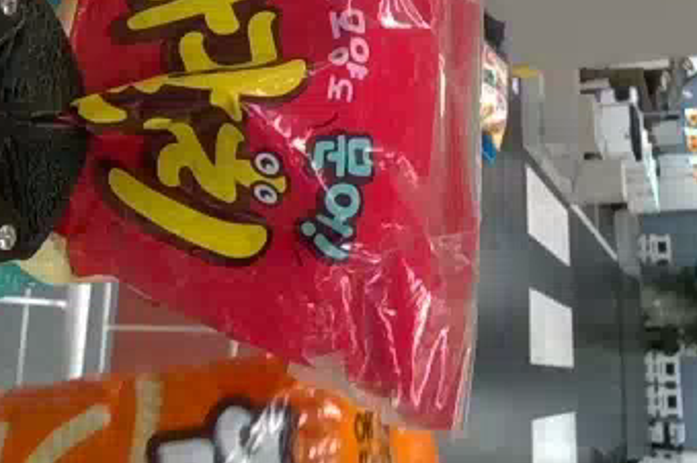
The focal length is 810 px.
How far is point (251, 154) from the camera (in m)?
0.17
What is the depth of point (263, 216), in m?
0.18
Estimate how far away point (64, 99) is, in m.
0.17
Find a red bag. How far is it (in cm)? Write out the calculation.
Position in the image: (277, 31)
Endpoints: (81, 104), (476, 117)
Size in the image = sqrt((476 - 81)^2 + (117 - 104)^2) = 395 px
Actual size ≈ 9.4 cm
Distance from the camera = focal length * actual size / size in the image = 810 * 9.4 / 395 = 19.3 cm
